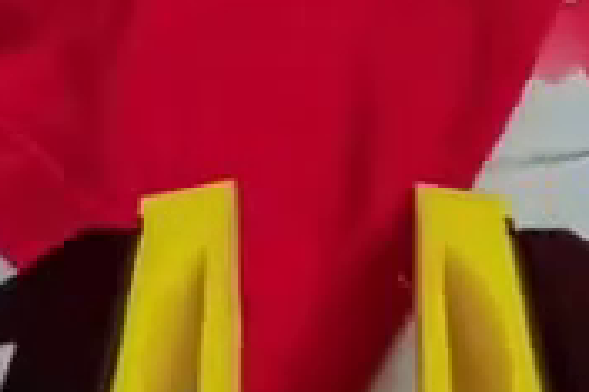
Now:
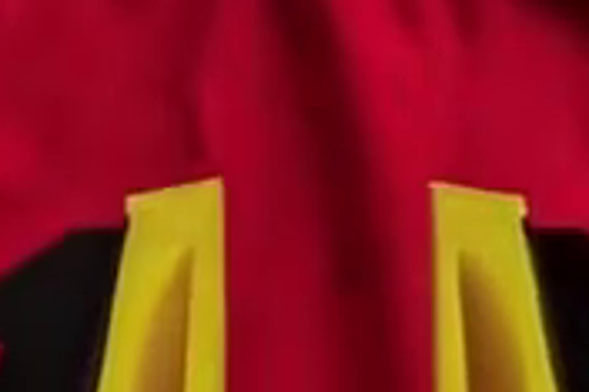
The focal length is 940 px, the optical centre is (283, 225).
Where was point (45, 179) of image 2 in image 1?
out of view
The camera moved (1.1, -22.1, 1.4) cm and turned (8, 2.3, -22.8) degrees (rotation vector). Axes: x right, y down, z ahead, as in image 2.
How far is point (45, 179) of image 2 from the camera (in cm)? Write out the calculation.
Match in image 1: out of view, so can't triangulate
Estimated depth ≈ 26.6 cm
